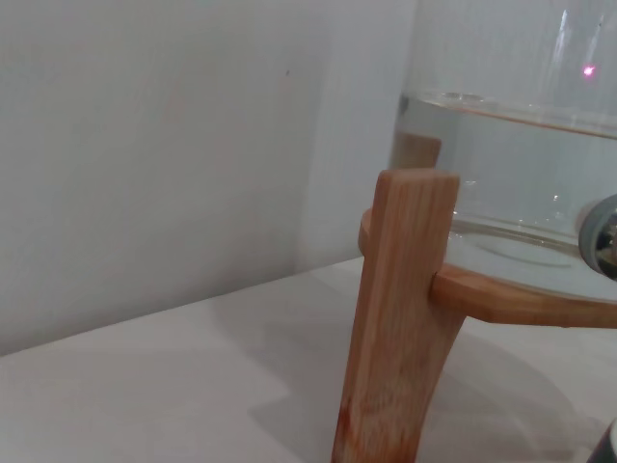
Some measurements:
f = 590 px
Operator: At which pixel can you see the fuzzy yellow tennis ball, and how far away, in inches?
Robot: There isn't a fuzzy yellow tennis ball in this view.
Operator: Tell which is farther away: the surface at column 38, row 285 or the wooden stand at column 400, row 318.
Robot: The surface at column 38, row 285 is further.
